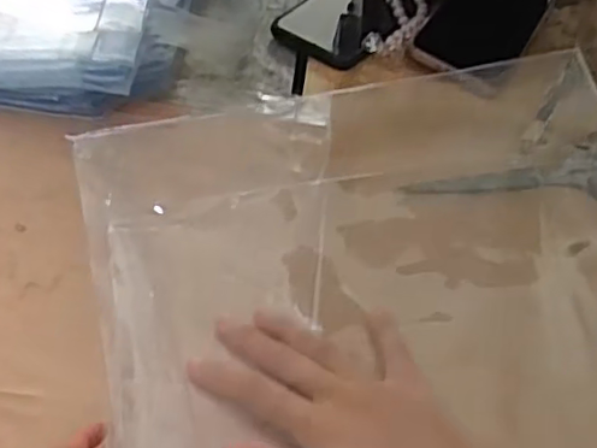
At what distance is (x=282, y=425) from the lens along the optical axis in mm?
343

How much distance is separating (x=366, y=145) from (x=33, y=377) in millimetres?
276

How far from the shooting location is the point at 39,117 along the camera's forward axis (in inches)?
19.74

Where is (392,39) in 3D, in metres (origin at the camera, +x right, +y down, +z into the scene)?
(0.071, -0.142, 0.582)

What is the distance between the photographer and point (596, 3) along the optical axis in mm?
686

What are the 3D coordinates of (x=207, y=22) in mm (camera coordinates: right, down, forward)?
(-74, -161, 587)

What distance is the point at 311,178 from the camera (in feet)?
1.591

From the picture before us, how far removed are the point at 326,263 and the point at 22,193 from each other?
0.651 ft

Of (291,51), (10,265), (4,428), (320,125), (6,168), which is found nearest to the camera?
(4,428)

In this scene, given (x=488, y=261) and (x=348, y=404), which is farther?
(x=488, y=261)

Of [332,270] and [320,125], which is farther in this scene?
[320,125]

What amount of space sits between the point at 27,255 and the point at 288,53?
0.276 metres

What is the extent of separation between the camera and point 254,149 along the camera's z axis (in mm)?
491

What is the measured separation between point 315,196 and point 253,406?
16.7 centimetres

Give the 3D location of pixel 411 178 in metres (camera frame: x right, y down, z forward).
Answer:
(0.073, -0.029, 0.491)

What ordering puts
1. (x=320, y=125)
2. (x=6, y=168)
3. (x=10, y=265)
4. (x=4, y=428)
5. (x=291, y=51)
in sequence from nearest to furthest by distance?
1. (x=4, y=428)
2. (x=10, y=265)
3. (x=6, y=168)
4. (x=320, y=125)
5. (x=291, y=51)

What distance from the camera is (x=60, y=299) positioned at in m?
0.399

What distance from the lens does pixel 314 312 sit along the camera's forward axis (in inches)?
16.23

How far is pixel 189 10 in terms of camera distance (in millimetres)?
587

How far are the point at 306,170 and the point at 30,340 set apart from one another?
212 millimetres

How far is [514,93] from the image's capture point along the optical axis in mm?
575

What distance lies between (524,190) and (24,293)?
30.6 cm

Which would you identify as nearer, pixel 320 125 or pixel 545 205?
pixel 545 205
